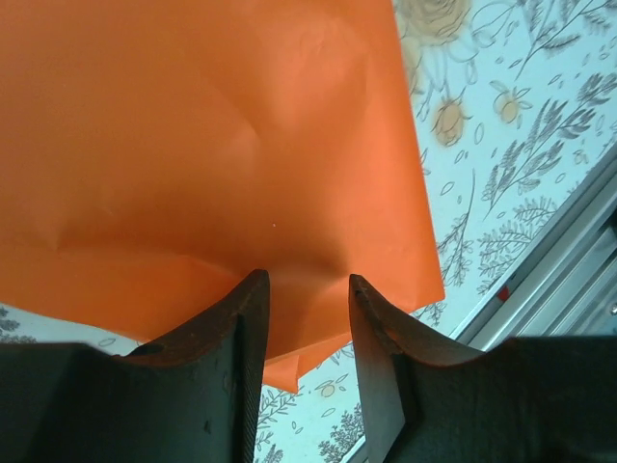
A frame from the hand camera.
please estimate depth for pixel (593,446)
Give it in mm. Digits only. 28
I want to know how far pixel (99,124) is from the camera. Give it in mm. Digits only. 122
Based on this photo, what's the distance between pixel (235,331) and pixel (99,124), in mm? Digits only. 84
